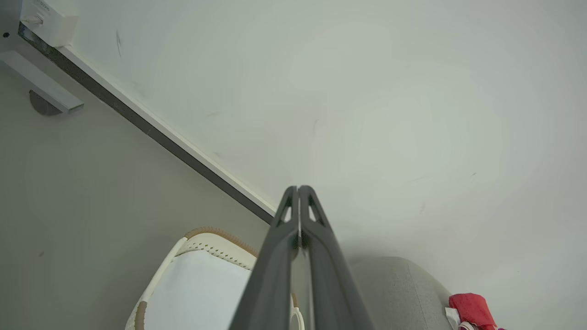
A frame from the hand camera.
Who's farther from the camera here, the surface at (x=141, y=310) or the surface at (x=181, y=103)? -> surface at (x=181, y=103)
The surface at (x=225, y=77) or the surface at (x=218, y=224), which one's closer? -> surface at (x=225, y=77)
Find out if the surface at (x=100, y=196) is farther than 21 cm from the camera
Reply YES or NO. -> YES
